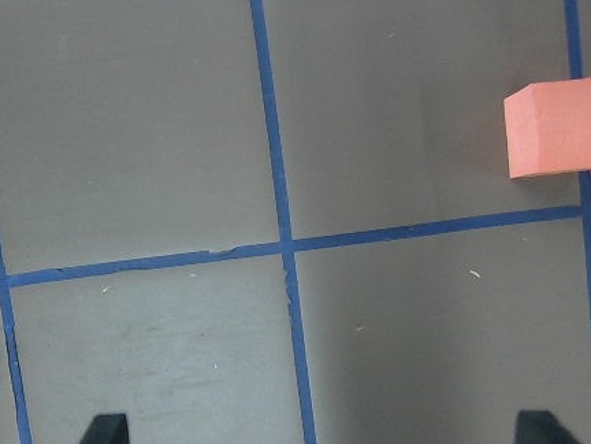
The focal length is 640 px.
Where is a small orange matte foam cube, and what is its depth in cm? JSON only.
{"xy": [562, 122], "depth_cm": 44.4}
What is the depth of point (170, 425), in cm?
54.0
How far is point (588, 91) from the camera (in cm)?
44.2
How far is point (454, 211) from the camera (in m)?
0.51
